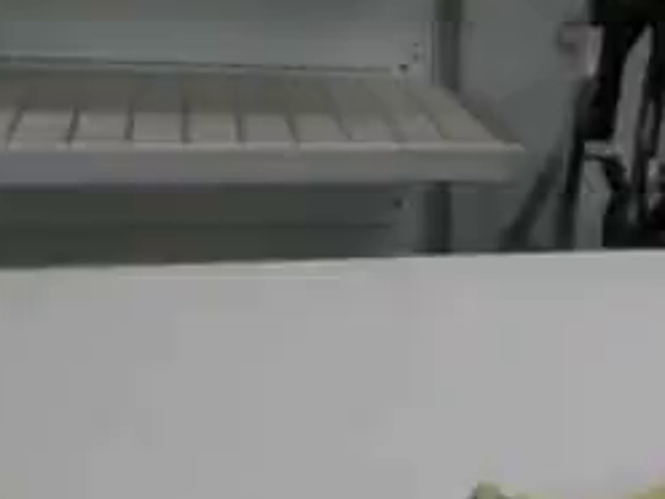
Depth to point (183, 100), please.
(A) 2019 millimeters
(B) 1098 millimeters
B

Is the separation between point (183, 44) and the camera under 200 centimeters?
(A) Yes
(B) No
A

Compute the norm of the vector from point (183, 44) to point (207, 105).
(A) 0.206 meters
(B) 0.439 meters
A

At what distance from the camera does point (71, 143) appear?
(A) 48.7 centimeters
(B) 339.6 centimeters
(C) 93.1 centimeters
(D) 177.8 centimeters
C

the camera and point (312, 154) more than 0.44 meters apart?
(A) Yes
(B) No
A

